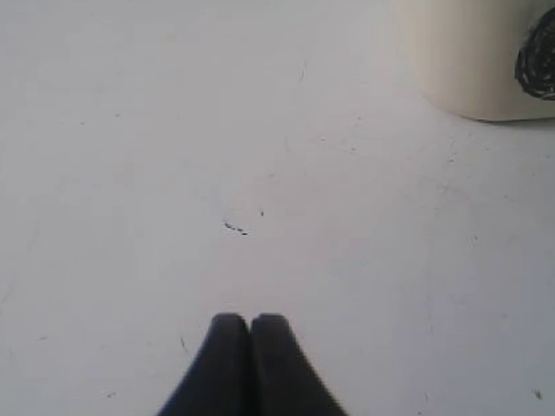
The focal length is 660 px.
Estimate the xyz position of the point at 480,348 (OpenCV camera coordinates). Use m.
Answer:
(0.079, 0.055, 0.269)

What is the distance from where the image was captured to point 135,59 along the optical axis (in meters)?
0.444

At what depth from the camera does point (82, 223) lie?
0.330 m

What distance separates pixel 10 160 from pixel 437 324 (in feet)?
0.816

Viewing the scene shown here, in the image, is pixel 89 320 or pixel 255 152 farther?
pixel 255 152

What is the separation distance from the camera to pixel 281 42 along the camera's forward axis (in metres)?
0.449

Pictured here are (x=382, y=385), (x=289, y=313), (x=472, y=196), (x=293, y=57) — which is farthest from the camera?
(x=293, y=57)

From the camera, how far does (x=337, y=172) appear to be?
0.350 m

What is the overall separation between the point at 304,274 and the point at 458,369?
0.075 m

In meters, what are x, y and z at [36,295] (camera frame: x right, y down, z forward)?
(-0.109, 0.040, 0.297)

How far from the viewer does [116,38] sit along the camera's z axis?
1.531ft

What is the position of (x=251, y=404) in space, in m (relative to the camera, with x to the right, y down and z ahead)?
(-0.004, 0.027, 0.093)

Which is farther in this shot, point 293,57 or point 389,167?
point 293,57

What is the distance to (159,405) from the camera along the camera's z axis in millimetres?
254

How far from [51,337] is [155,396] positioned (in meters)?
0.057

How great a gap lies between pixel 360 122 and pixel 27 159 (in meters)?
0.192

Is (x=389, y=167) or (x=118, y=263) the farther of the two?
(x=389, y=167)

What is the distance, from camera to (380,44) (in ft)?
1.441

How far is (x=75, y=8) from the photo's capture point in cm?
50.4

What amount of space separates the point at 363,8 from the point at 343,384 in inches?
12.06

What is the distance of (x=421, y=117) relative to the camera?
1.251ft

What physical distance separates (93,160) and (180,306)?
0.399ft

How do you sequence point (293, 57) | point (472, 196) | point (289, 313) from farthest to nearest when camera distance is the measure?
point (293, 57) > point (472, 196) > point (289, 313)
